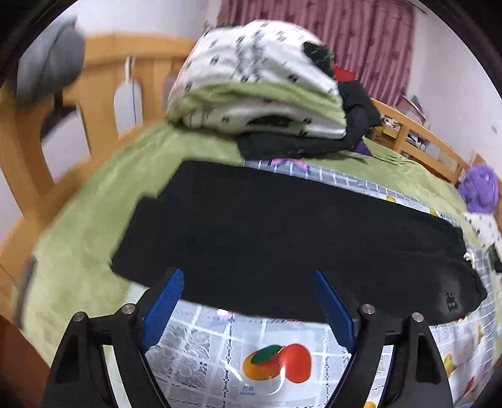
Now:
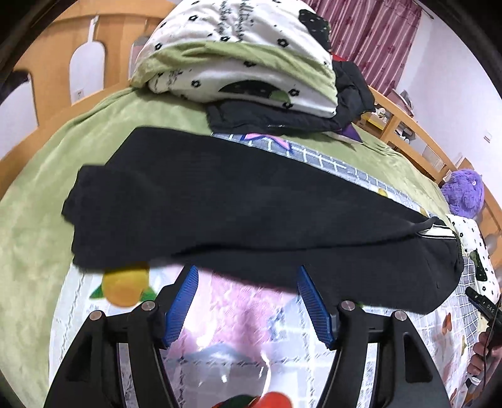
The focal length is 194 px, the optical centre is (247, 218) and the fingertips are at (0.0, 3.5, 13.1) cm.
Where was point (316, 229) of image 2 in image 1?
[332, 239]
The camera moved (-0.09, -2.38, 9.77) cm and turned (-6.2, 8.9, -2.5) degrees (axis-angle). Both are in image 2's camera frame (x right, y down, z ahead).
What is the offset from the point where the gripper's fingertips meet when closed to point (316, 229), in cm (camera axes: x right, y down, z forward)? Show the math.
In image 1: (332, 239)
Lens distortion: too large to triangulate
Depth by eye ≈ 25.7 cm
Right of the camera ≈ 9.6 cm
Down from the camera ≈ 1.6 cm
From the fingertips = (right, down, depth) − fingertips = (9.6, 1.6, 25.7) − (0.0, 3.5, 13.1) = (9.6, -1.9, 12.6) cm
Between the fingers? no
